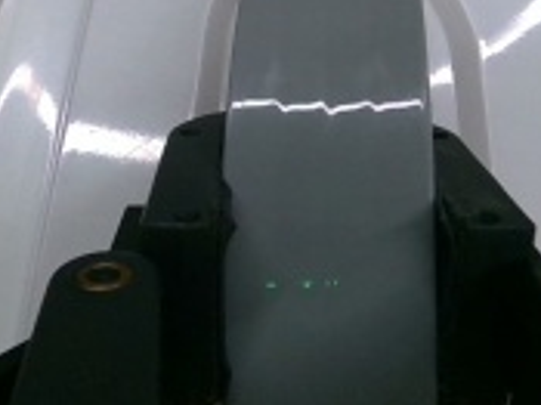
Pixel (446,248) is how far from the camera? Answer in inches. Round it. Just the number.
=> 3
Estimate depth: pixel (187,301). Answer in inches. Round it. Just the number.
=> 3
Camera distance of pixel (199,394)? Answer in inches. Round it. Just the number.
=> 3
